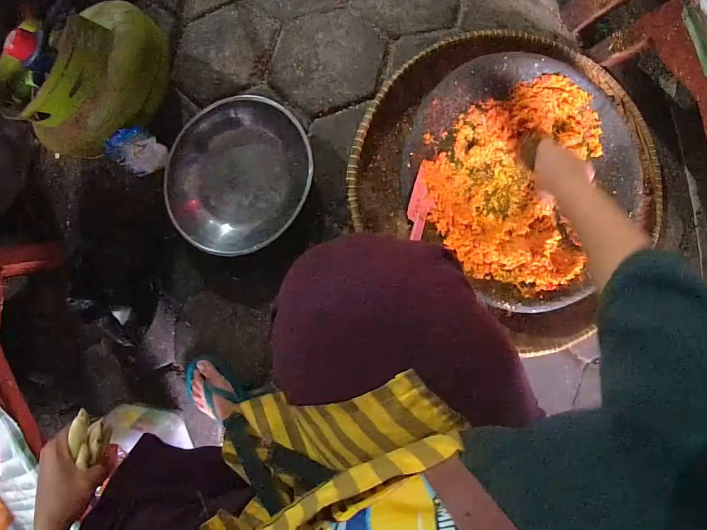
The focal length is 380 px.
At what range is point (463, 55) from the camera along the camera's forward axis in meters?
0.549

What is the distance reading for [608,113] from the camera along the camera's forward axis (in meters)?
0.486

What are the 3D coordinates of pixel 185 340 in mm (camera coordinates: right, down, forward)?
(-313, 128, 642)

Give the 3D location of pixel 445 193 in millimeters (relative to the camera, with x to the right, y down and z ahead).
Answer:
(131, -104, 537)

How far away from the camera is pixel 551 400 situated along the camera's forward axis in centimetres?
66.6

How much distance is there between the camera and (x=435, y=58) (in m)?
0.547

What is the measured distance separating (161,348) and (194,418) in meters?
0.148

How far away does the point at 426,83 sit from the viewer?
0.564 m

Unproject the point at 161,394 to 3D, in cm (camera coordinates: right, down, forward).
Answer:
(-39.6, 24.3, 66.3)

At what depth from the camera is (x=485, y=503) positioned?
165mm

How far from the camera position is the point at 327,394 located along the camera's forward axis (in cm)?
30.5

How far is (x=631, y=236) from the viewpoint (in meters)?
0.338

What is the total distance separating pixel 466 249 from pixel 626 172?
31.5 cm

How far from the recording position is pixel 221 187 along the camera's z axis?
59.6 cm
